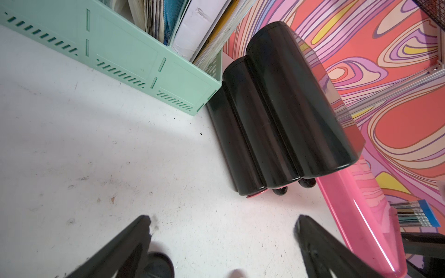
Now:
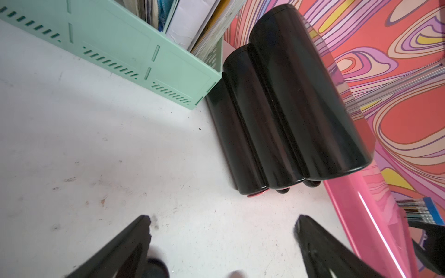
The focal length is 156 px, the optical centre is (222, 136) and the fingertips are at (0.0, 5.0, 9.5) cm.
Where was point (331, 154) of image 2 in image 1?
[322, 154]
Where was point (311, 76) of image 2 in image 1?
[302, 84]
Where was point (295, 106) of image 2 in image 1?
[288, 111]
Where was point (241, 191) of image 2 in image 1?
[241, 192]
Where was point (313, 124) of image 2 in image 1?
[305, 127]
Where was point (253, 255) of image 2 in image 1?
[253, 255]
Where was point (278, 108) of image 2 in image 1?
[273, 113]
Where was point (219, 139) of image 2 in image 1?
[219, 143]
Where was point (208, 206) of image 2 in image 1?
[210, 206]
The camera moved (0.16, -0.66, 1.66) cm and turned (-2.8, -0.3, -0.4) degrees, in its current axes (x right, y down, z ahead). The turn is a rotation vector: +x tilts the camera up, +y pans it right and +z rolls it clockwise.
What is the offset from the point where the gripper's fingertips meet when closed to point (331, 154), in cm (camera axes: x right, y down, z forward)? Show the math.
Same point in image 1: (322, 154)
Lens distortion: small
With the camera's turn undone = (322, 154) rotated by (2.8, 0.3, 0.4) degrees = (323, 147)
Shift in x = 323 - 331 = -8 px, too small to triangulate
Depth by eye: about 16.6 cm
Right of the camera = (x - centre x) * depth / focal length = (331 - 222) * 16.6 / 156 = 11.6 cm
Down from the camera = (y - centre y) * depth / focal length = (154 - 136) * 16.6 / 156 = 1.9 cm
From the fingertips = (right, down, depth) - fingertips = (11.6, 1.9, 16.6) - (0.0, 5.0, 9.5) = (11.6, -3.1, 7.1) cm
Between the fingers? no
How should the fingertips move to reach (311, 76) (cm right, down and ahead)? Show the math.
Same point in image 1: (302, 84)
Lens distortion: small
With the camera's turn undone = (302, 84) rotated by (2.8, 0.3, 0.4) degrees = (305, 76)
Shift in x = 305 - 311 = -6 px, too small to triangulate
Depth by eye: about 17.3 cm
Right of the camera: about 9.9 cm
Down from the camera: about -6.3 cm
From the fingertips = (right, down, depth) - fingertips = (9.9, -6.3, 17.3) - (0.0, 5.0, 9.5) = (9.9, -11.3, 7.8) cm
Between the fingers? no
